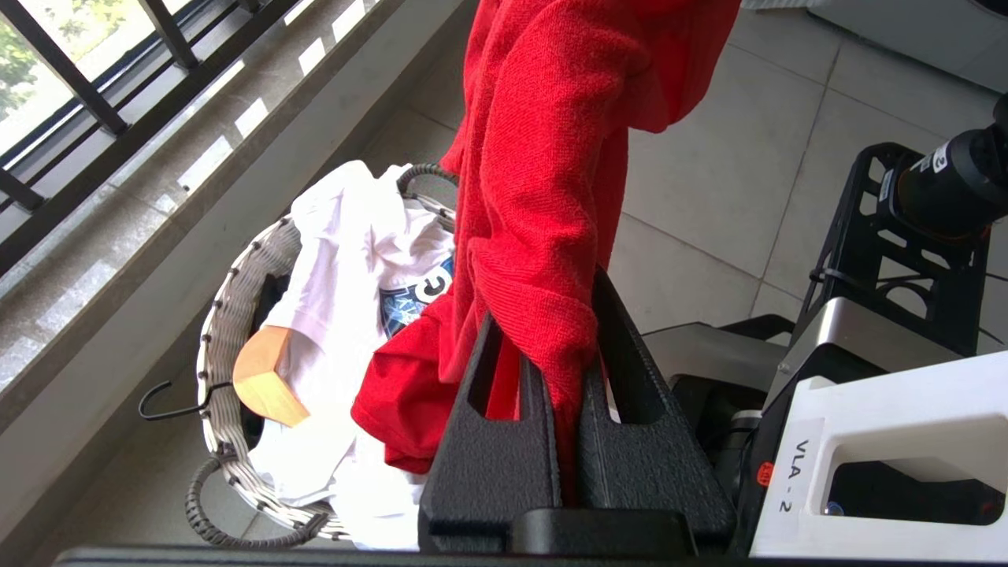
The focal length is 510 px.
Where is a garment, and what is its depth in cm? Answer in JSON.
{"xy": [372, 266], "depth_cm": 59.1}
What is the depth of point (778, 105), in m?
1.243
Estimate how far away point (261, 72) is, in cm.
76.7
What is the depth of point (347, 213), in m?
0.597
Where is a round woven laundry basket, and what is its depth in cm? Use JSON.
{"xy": [268, 257], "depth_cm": 61.5}
